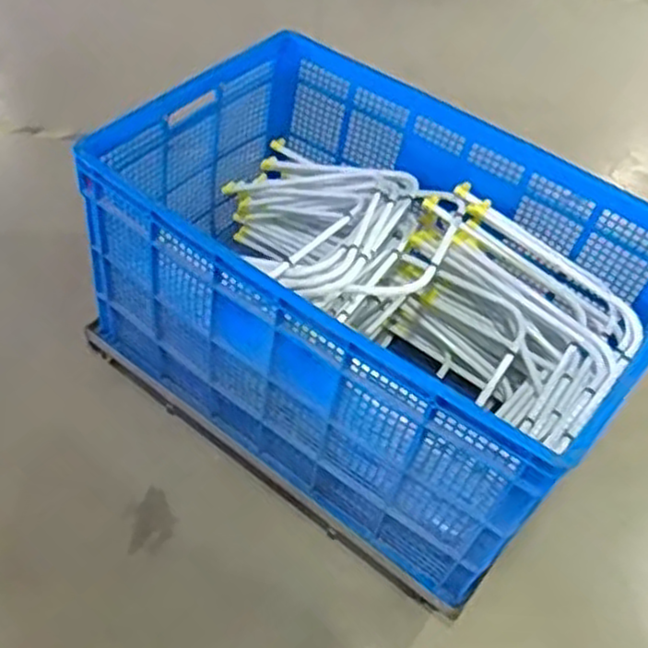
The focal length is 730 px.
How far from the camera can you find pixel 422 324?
186.1 cm

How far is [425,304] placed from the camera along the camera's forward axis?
1.81 m

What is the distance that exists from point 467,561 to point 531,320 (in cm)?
55.0

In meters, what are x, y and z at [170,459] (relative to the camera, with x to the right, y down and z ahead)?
(-0.378, 0.334, 1.769)

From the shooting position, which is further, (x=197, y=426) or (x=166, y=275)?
(x=197, y=426)

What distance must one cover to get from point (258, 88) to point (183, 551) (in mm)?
1140

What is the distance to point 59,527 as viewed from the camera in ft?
5.62

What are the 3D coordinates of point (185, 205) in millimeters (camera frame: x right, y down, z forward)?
(-350, -299, 1848)

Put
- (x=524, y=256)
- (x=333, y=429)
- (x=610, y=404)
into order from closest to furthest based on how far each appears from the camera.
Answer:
(x=610, y=404) < (x=333, y=429) < (x=524, y=256)

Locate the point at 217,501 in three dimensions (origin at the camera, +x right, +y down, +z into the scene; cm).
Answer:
(-25.7, 42.8, 172.9)

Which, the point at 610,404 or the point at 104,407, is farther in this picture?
the point at 104,407

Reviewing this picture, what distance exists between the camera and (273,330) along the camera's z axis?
1313 mm

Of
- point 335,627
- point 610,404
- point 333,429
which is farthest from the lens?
point 335,627

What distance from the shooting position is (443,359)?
186.8 centimetres

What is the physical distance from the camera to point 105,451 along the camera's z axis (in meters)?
1.78

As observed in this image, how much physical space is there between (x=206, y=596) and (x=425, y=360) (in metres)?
0.83

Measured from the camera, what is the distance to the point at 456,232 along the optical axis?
5.542 feet

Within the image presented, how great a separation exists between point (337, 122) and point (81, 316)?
0.83 meters

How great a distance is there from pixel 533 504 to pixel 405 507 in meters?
0.29

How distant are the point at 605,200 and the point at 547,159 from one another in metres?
0.15

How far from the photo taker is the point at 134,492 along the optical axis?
5.747 ft

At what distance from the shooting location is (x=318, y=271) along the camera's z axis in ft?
4.95

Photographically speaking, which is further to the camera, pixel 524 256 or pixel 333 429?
pixel 524 256
